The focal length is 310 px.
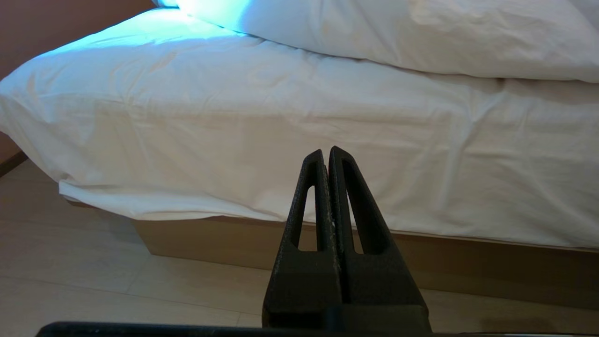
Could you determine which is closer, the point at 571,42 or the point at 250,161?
the point at 571,42

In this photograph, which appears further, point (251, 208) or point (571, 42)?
point (251, 208)

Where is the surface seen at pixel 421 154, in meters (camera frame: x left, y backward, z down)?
(-0.193, -0.481, -0.029)

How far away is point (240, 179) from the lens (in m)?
0.574

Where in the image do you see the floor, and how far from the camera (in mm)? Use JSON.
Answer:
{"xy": [94, 281], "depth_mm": 888}

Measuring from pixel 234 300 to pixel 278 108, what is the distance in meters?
0.560

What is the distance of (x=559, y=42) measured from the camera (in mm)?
376

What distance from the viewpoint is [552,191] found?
46.1cm

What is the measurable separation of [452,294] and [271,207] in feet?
1.801

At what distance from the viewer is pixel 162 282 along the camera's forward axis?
865mm

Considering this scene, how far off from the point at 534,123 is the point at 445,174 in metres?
0.136

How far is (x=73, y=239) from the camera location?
1009 mm

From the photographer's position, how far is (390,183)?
0.520m

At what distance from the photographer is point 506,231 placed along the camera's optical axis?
51.6cm

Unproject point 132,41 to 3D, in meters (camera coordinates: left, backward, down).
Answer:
(0.391, -0.716, -0.309)

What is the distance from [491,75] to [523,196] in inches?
7.77

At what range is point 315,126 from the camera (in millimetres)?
495

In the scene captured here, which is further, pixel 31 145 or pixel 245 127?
pixel 31 145
